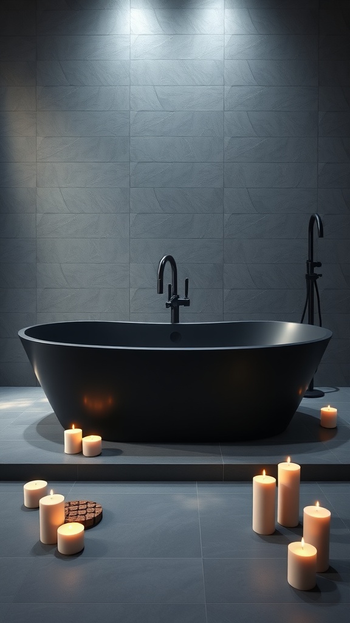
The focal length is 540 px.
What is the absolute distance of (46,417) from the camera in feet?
10.8

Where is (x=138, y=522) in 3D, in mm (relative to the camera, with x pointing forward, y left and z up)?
(2066, 137, -802)

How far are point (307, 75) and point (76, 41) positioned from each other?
1.81 meters

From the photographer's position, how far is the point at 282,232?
4254 millimetres

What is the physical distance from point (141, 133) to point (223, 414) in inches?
97.9

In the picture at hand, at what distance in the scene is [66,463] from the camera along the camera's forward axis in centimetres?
247

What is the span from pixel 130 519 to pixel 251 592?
0.63 m

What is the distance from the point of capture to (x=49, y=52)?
4.23 meters

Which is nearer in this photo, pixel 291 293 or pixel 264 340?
pixel 264 340

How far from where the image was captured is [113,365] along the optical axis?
8.68 ft

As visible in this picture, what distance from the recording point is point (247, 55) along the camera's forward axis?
13.8 feet

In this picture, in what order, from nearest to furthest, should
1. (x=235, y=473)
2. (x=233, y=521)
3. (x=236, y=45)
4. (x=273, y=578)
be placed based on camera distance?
(x=273, y=578) < (x=233, y=521) < (x=235, y=473) < (x=236, y=45)

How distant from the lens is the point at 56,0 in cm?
420

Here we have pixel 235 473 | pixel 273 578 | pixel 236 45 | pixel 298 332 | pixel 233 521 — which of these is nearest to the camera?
pixel 273 578

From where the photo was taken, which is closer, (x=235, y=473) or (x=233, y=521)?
(x=233, y=521)

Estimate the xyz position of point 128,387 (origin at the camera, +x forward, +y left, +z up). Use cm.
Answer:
(267, 23, -38)

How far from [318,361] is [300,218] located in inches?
67.0

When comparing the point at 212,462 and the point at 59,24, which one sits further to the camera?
the point at 59,24

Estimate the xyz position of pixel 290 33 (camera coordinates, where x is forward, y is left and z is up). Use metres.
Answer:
(4.18, -0.89, 2.13)

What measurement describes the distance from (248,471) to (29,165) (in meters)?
2.99

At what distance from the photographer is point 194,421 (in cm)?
272

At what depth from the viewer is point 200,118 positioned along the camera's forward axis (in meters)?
4.22

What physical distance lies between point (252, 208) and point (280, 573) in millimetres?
3025
